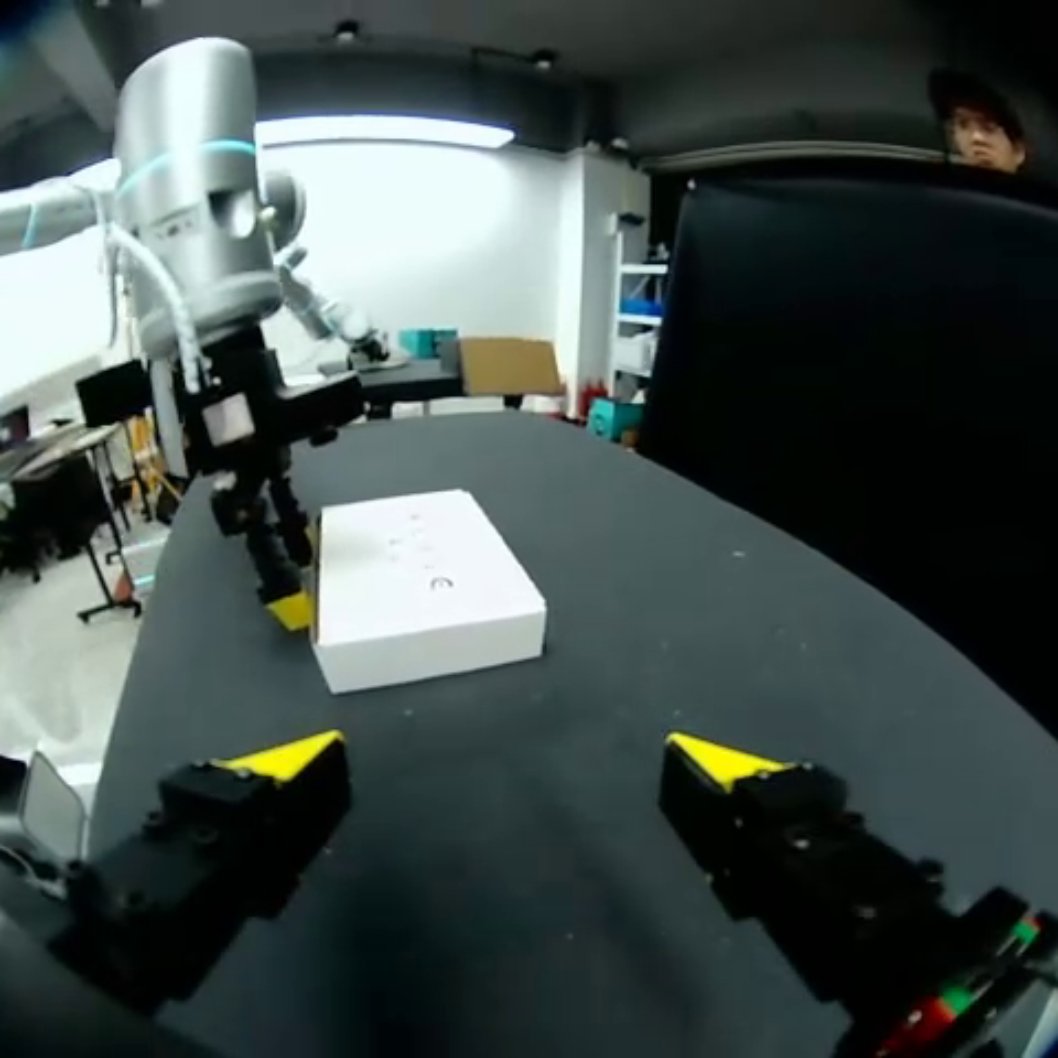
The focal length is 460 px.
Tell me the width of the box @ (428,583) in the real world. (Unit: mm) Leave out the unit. 142
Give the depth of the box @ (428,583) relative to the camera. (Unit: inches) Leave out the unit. 11.8
